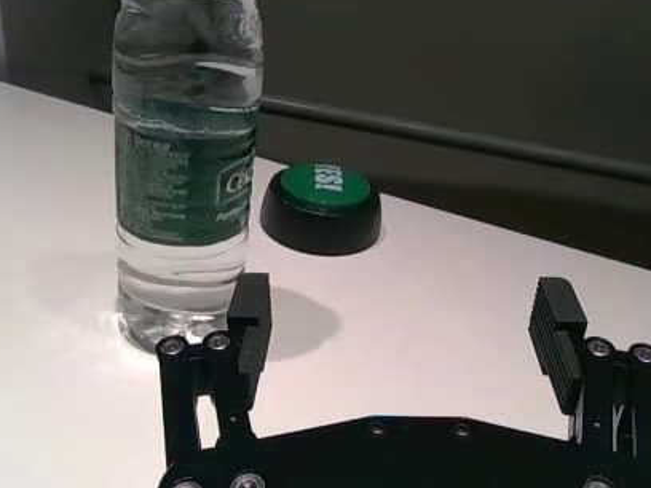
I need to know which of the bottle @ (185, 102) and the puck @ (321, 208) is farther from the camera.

The puck.

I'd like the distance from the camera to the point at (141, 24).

229 millimeters.

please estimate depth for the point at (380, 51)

915 millimeters.

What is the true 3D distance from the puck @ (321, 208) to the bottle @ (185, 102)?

166 millimeters.

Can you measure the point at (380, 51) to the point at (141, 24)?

731 millimeters.

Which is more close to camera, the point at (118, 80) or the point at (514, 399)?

The point at (118, 80).

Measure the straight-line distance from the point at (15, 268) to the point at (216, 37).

210 millimeters.

